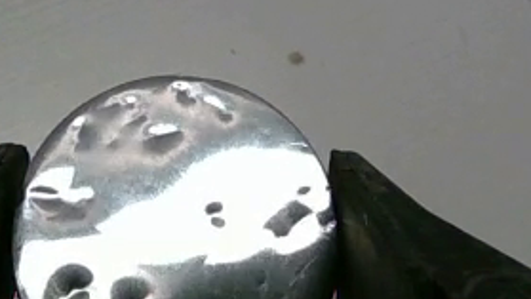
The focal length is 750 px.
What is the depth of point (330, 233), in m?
0.12
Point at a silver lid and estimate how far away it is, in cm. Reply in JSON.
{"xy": [177, 235], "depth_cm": 12.1}
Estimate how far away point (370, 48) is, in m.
0.32
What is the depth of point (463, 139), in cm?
31.3
